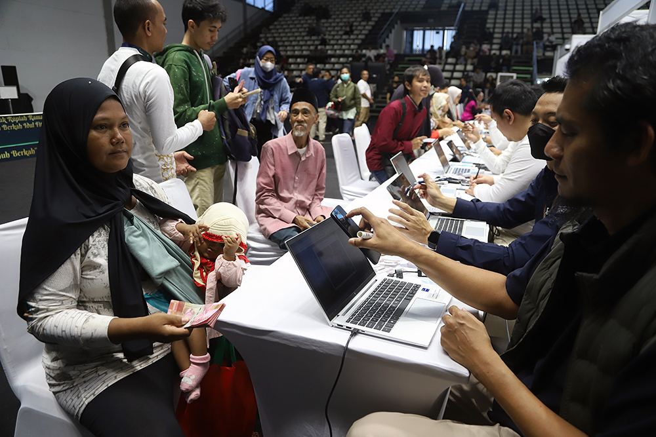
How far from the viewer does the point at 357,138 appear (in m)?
4.25

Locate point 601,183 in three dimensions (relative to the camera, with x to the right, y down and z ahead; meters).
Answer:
(0.51, -0.07, 0.77)

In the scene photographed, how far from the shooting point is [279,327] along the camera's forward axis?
117cm

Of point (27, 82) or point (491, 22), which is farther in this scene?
point (491, 22)

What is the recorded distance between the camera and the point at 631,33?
2.39ft

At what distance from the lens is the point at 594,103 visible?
0.74 meters

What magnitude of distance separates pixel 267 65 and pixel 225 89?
4.79 ft

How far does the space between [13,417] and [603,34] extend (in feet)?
7.51

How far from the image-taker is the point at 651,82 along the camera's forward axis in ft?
2.19

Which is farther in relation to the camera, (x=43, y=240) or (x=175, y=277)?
(x=175, y=277)

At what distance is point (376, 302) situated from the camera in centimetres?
129

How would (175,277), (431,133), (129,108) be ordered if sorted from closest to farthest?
(175,277), (129,108), (431,133)

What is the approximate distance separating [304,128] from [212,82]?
65 centimetres

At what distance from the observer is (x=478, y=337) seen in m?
1.01

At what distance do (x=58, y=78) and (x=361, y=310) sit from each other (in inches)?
429

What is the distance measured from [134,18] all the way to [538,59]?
13.9 metres

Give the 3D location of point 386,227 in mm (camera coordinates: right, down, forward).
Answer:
(187, 29, 1306)

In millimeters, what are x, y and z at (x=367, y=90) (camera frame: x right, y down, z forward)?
(906, -2920, 9359)

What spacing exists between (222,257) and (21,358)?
680 mm

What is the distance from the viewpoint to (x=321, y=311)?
125 cm

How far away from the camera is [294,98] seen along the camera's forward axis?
256cm

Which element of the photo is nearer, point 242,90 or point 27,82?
point 242,90

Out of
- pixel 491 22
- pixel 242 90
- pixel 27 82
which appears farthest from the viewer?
pixel 491 22
